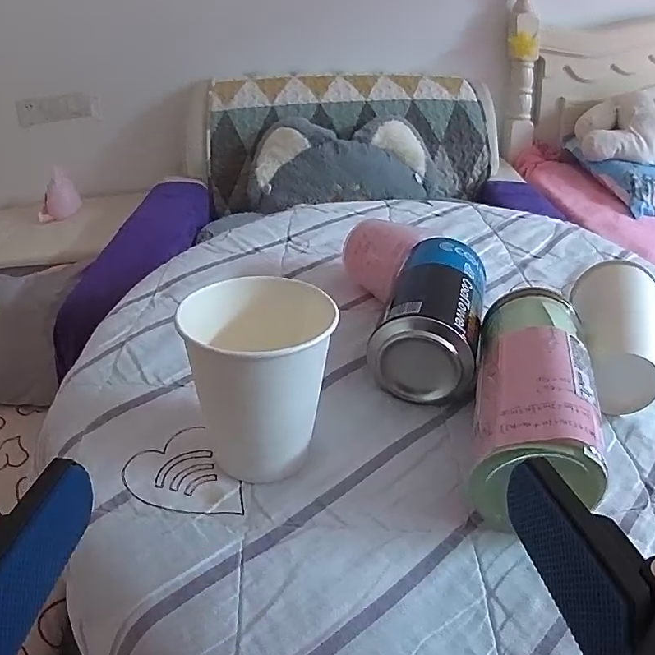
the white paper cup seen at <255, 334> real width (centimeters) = 6.1
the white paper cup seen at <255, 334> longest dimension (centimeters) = 10.2
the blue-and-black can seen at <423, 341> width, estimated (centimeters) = 5.8
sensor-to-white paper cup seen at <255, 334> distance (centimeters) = 26.4
